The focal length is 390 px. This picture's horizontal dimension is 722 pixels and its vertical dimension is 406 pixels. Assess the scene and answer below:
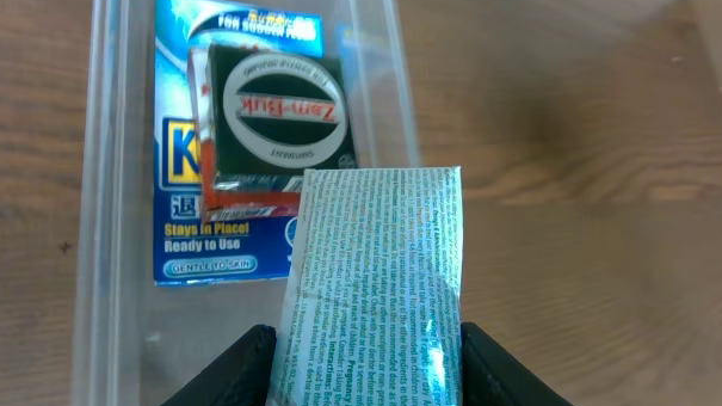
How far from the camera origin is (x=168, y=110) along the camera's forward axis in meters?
0.21

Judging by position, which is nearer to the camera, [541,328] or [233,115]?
[233,115]

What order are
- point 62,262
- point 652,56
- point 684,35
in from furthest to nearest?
point 684,35 → point 652,56 → point 62,262

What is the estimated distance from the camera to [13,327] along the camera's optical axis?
0.18m

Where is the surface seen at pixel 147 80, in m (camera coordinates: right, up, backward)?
(-0.134, 0.076, -0.240)

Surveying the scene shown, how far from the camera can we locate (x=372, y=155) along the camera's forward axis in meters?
0.29

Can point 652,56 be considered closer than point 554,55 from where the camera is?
No

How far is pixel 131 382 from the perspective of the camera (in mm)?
196

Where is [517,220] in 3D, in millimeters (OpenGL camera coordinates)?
(135, -15, -337)

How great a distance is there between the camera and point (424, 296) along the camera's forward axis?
8.9 centimetres

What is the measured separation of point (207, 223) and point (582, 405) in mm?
324

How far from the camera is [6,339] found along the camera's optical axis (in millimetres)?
181

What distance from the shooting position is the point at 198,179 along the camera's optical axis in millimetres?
204

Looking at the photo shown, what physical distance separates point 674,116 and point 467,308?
42.8 centimetres

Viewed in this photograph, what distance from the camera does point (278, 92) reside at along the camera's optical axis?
17.2 cm

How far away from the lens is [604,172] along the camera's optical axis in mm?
406

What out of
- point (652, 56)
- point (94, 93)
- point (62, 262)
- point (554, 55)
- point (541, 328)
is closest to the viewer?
point (62, 262)

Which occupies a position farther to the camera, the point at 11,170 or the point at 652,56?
the point at 652,56

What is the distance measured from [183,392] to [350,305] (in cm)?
3.9

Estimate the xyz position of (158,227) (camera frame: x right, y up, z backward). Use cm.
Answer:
(-10.2, -1.2, -19.2)

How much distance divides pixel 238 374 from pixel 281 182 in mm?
108

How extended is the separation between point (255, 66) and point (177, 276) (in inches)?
4.27

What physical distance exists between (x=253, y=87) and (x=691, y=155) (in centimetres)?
56.4
